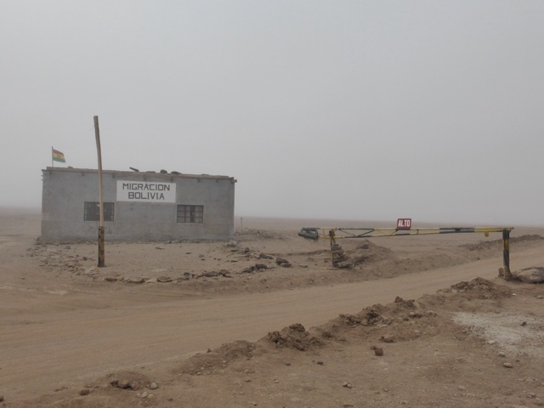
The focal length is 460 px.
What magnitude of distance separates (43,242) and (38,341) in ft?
56.8

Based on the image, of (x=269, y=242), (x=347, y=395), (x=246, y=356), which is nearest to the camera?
(x=347, y=395)

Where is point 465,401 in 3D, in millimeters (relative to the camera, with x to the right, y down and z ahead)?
(1924, 1966, 4531)

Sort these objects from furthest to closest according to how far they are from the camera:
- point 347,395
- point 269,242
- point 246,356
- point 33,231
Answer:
point 33,231 > point 269,242 > point 246,356 > point 347,395

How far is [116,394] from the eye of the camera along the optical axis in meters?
4.33

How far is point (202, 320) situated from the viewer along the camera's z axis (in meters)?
8.43

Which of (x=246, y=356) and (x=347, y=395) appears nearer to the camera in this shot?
(x=347, y=395)

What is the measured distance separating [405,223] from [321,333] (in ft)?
23.0

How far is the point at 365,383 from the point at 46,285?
32.0ft

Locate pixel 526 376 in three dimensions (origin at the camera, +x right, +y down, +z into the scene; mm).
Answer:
(2895, 1967, 5180)

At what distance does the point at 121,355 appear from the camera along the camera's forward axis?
5.99m

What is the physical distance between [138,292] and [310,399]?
25.2 feet

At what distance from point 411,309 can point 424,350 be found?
2.05 m

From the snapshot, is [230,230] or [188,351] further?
[230,230]

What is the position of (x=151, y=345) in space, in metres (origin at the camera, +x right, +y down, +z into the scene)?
(-1.72, 2.03, 6.53)

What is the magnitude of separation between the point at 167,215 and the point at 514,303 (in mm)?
18718

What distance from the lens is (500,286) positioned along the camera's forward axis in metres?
9.81

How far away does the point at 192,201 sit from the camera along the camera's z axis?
81.5ft

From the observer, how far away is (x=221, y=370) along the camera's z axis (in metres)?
5.12

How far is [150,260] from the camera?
16281mm

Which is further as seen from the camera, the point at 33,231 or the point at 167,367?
the point at 33,231

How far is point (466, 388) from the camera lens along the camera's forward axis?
15.8 ft

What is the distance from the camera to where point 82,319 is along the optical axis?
28.1 ft
